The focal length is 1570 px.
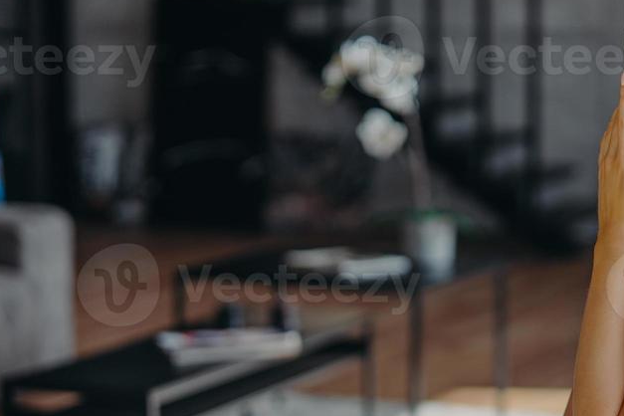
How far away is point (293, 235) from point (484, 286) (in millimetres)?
1963

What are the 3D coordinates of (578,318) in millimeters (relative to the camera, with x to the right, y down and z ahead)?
(1052, 436, 6134)

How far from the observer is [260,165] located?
29.5 ft

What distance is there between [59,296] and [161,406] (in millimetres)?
1599

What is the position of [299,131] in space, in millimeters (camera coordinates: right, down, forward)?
(-72, -440, 9220)

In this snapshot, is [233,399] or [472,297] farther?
[472,297]

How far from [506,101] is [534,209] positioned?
94 centimetres

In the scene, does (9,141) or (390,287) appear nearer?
(390,287)

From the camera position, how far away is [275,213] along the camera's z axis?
29.5ft

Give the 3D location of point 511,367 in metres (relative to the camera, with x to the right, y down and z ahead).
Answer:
(0.69, 0.55, 5.39)

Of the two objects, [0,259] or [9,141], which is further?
[9,141]

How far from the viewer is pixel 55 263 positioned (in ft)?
16.8

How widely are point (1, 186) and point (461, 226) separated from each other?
14.2 feet

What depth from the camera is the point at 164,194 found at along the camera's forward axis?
9272mm

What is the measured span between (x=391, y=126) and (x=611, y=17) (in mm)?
4064

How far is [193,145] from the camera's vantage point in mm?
9189

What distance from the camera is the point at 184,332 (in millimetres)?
3922

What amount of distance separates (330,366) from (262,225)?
474cm

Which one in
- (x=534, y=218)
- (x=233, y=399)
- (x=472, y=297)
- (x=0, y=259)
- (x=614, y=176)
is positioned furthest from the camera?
(x=534, y=218)

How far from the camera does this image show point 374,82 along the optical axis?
4616 mm

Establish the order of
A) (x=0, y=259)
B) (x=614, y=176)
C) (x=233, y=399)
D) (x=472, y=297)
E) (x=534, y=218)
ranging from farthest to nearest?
(x=534, y=218) > (x=472, y=297) > (x=0, y=259) > (x=233, y=399) > (x=614, y=176)

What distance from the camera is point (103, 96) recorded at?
963 cm

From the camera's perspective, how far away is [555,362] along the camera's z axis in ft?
18.0
